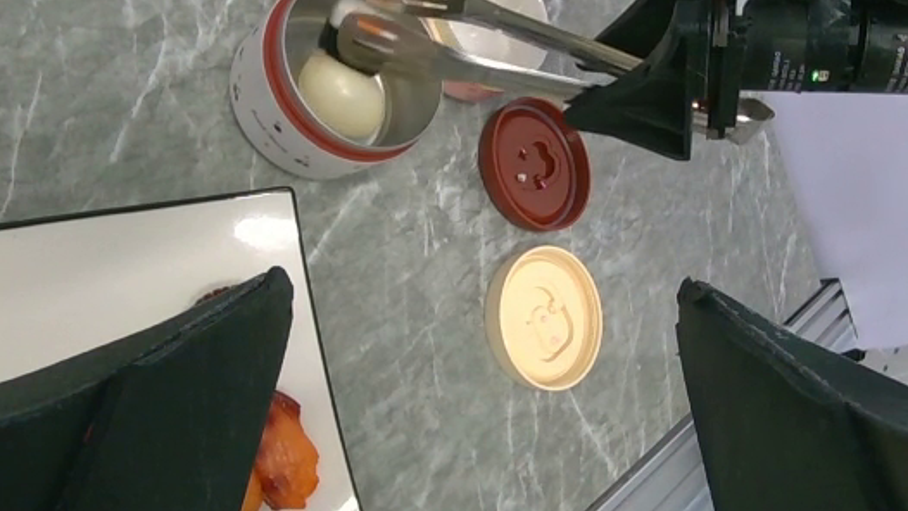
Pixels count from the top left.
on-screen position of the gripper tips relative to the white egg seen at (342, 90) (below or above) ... Below.
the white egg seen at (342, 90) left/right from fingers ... 9.9 centimetres to the left.
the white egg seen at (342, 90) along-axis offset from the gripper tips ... 23.6 centimetres.
